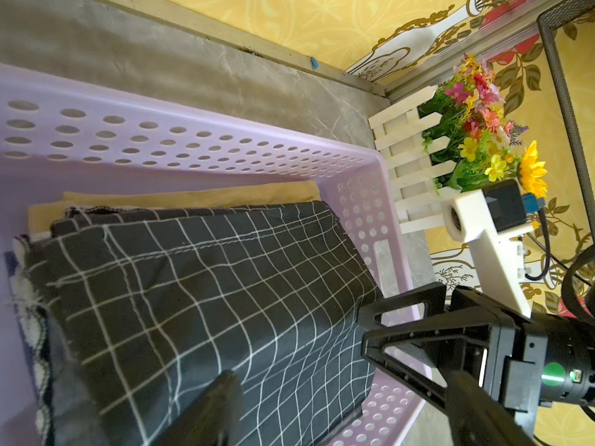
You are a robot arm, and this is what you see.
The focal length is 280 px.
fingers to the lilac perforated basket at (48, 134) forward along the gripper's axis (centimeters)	7
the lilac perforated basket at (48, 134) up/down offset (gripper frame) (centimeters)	up: 6
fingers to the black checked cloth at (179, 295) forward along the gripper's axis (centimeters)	5
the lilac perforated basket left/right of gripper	left
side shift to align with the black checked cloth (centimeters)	left: 8
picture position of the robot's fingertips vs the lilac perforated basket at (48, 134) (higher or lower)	lower
